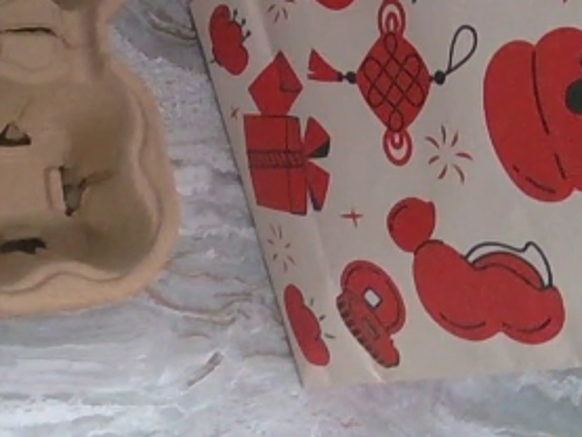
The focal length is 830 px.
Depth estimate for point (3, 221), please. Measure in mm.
328 mm
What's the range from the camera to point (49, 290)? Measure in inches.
11.4 in
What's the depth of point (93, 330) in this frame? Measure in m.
0.366 m
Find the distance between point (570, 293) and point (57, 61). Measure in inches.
8.1 in
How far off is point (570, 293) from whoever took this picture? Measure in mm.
302 mm
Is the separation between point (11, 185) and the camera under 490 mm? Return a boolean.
True
